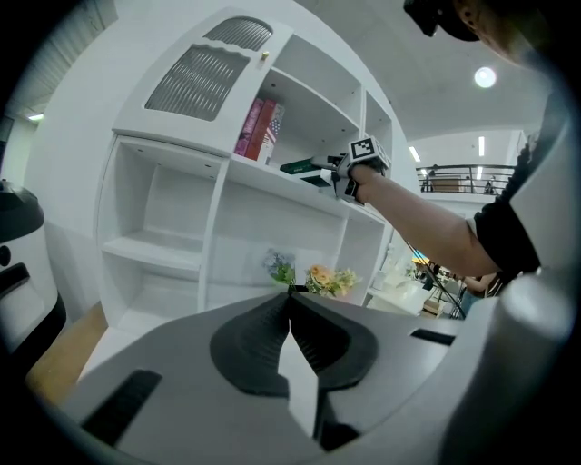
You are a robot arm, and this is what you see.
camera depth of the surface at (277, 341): 8.5 centimeters.
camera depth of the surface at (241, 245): 55.5 centimeters.
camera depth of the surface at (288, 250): 65.7 centimeters.
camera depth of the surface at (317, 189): 38.1 centimeters.
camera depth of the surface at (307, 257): 71.3 centimeters.
